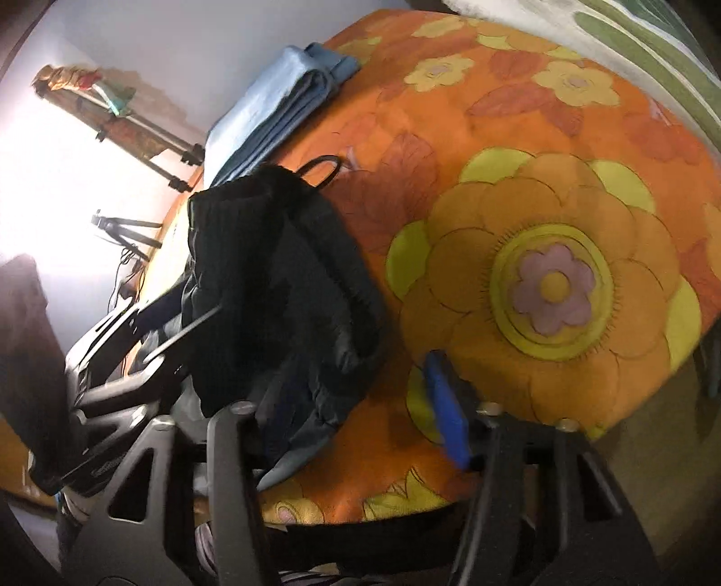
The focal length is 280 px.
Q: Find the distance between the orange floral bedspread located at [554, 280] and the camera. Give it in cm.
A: 10 centimetres
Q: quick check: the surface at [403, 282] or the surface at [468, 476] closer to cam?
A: the surface at [468, 476]
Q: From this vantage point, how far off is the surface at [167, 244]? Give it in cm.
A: 45 centimetres
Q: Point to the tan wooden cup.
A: There isn't a tan wooden cup in this view.
